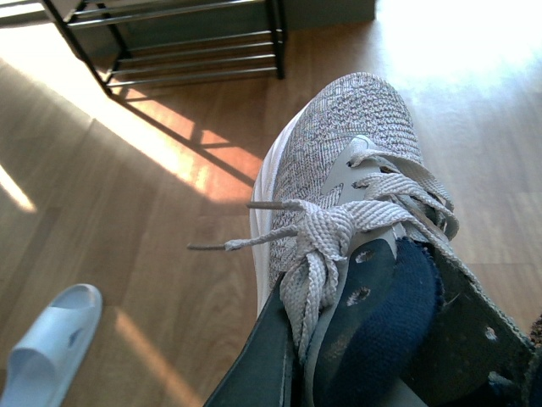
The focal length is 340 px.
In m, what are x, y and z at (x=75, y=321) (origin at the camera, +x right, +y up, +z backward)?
(-0.341, -0.200, -0.583)

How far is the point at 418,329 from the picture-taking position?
0.067 meters

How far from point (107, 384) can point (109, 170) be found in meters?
0.465

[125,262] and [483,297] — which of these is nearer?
[483,297]

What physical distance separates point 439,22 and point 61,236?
109.1cm

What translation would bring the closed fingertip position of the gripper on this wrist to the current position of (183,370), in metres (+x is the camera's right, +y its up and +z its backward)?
(-0.143, -0.229, -0.417)

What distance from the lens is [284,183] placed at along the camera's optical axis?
0.153 meters

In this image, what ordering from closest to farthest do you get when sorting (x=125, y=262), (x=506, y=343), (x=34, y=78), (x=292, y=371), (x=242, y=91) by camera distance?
(x=292, y=371), (x=506, y=343), (x=125, y=262), (x=242, y=91), (x=34, y=78)

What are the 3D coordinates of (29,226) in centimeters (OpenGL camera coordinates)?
(-53.2, -4.3, -73.4)

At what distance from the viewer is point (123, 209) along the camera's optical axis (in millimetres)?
713

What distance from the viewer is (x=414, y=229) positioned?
3.45 inches

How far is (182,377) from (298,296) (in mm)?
520

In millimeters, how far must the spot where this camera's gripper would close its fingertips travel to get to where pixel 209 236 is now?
552

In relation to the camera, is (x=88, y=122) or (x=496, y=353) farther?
(x=88, y=122)

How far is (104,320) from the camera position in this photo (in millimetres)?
582

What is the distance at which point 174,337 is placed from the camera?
1.791 ft

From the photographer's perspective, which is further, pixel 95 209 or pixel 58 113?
pixel 58 113

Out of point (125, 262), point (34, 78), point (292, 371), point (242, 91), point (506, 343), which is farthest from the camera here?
point (34, 78)

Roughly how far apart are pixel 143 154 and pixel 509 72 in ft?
2.831

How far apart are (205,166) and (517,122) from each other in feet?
2.130

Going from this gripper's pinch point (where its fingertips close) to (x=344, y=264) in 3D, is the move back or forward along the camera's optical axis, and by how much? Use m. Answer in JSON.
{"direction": "back", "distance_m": 0.025}

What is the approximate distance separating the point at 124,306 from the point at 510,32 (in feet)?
3.563

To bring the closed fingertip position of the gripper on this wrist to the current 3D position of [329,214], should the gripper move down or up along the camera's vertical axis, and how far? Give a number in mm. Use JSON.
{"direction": "up", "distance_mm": 21}

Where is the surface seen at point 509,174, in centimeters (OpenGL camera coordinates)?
(43.3, 6.0, -60.8)

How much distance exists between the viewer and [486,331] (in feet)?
0.281

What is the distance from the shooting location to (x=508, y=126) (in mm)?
669

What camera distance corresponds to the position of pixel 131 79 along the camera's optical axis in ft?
3.295
